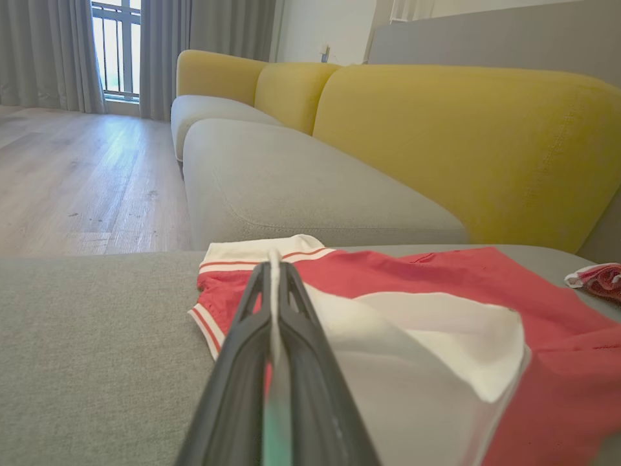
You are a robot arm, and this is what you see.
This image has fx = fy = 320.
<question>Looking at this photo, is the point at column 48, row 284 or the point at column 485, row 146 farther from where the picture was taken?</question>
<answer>the point at column 485, row 146</answer>
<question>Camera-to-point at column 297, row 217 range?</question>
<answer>about 560 mm</answer>
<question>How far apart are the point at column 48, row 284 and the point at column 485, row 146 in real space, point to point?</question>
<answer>about 850 mm</answer>
